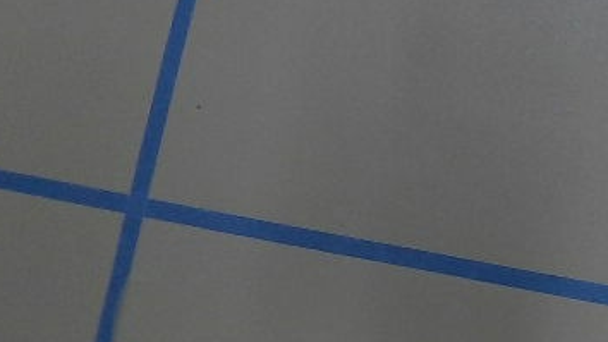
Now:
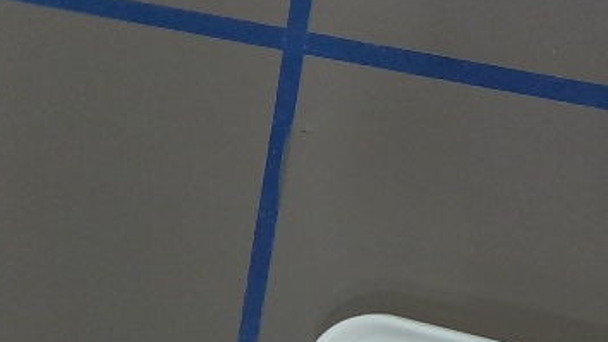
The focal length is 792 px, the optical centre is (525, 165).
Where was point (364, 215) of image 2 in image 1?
out of view
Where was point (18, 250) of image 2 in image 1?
out of view
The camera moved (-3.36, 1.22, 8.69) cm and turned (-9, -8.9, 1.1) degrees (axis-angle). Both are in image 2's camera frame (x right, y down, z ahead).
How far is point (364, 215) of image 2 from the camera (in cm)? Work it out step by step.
Match in image 1: out of view, so can't triangulate
Depth by eye ≈ 35.3 cm
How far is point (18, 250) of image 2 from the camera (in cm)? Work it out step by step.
Match in image 1: out of view, so can't triangulate
Depth by eye ≈ 38.1 cm
